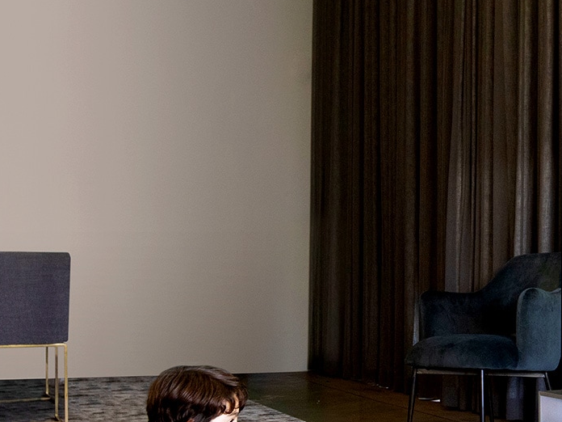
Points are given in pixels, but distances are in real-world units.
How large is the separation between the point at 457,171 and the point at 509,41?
724mm

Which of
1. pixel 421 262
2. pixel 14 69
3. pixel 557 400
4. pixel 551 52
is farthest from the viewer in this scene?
pixel 14 69

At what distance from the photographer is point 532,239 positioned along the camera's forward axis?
4.56 metres

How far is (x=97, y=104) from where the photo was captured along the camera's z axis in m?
7.27

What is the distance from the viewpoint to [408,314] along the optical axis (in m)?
5.90

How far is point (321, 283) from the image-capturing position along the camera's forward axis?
725 cm

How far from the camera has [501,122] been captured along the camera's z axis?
16.0ft

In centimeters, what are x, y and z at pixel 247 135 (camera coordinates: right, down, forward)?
(-21, -50, 751)

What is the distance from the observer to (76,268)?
23.5 ft

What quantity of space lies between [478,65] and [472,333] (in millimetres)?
1394

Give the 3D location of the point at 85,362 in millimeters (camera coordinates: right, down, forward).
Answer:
(-1208, 951, 7148)

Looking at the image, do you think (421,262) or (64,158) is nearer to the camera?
(421,262)

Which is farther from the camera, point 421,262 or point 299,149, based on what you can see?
point 299,149

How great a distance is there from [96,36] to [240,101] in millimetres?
991

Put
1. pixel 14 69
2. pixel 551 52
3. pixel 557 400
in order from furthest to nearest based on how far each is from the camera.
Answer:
1. pixel 14 69
2. pixel 551 52
3. pixel 557 400

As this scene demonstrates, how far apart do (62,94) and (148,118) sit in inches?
21.5

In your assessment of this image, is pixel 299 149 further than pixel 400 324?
Yes

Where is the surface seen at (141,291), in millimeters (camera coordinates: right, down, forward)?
(-879, 516, 7272)

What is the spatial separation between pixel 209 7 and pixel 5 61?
4.37ft

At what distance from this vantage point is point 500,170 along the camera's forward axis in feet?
15.9

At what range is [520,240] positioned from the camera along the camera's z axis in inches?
181

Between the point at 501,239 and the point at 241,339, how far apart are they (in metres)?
2.99

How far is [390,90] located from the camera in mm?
6348
